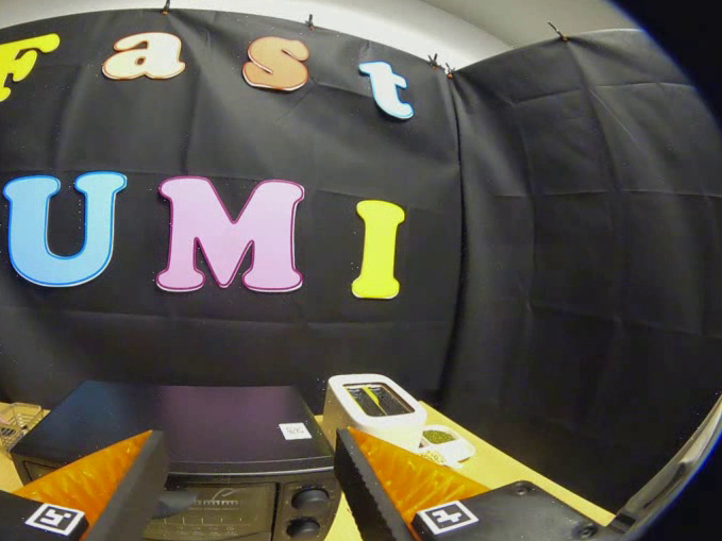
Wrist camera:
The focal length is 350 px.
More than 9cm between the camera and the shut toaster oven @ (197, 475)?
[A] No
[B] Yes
[B] Yes
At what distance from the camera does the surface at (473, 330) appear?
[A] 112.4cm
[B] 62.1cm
[A] 112.4cm
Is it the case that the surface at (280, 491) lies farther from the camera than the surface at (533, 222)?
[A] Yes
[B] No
[B] No
